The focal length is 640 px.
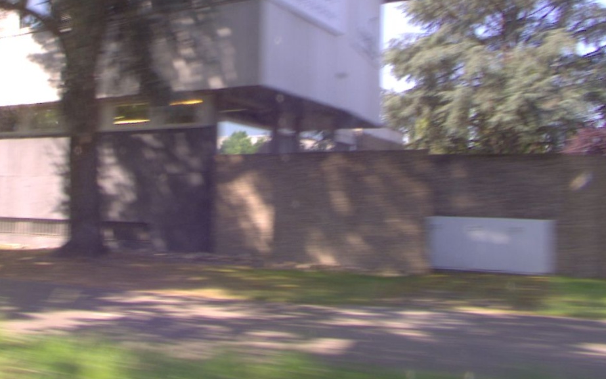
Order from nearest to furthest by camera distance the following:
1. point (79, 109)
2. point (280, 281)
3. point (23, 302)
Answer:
point (23, 302) → point (280, 281) → point (79, 109)

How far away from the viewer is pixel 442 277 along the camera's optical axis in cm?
1351

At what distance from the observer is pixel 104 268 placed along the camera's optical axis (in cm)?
1187

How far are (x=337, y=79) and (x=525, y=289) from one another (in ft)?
25.6

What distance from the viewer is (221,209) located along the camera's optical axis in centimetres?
1504

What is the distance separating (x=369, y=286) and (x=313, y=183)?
3.53 meters

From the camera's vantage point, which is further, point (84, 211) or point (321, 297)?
point (84, 211)

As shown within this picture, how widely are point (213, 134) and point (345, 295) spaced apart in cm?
633

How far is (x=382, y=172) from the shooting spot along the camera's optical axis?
1359 cm

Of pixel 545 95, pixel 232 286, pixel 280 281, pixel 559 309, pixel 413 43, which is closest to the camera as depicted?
pixel 559 309

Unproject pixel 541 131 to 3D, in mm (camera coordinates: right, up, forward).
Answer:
(13987, 3356, 40156)

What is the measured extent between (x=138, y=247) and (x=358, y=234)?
18.7ft

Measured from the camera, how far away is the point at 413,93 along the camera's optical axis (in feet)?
135

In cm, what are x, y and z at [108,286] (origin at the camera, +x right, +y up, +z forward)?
(-323, -154, 1038)

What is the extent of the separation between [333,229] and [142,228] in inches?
199

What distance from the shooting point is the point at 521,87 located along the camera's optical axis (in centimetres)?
3458

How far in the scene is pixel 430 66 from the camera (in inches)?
1491

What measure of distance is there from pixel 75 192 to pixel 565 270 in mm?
9966

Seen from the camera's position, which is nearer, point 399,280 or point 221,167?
point 399,280

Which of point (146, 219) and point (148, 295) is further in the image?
point (146, 219)

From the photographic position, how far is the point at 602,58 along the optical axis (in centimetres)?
4037

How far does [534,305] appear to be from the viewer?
976 centimetres

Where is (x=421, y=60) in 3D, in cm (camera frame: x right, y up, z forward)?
(654, 694, 3691)
